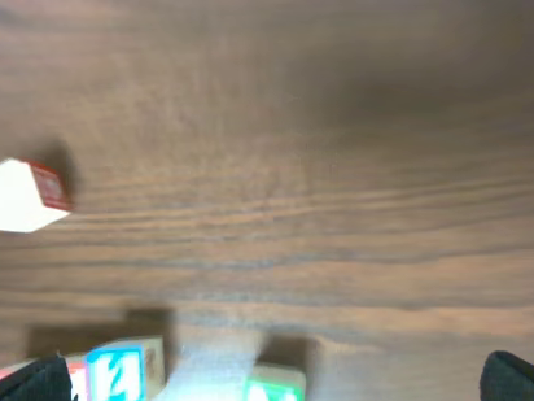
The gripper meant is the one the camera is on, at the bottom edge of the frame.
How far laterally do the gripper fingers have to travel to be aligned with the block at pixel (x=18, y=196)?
I need to move sideways to line up with the block at pixel (x=18, y=196), and the move is 0.139 m to the left.
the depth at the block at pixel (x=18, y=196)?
From the lens, the block at pixel (x=18, y=196) is about 0.230 m away.
